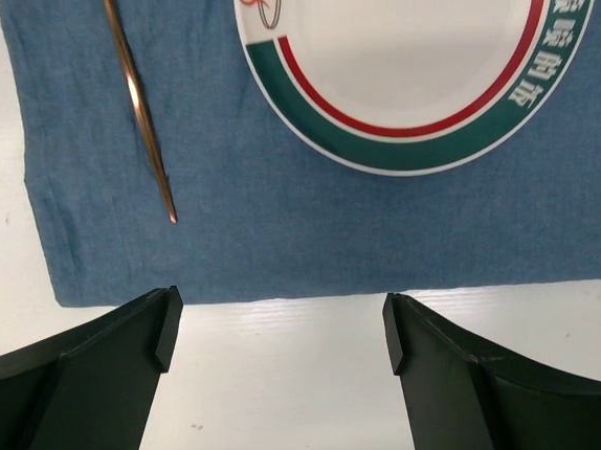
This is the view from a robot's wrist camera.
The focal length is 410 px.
Query: how far do I still have to push forward to be even with the thin copper utensil
No need to be exact. Spell it out.
Result: Fifteen centimetres
Query: Quick one: lateral offset from the jaws to the thin copper utensil? No need to be exact. Spell it out.
Result: Left: nine centimetres
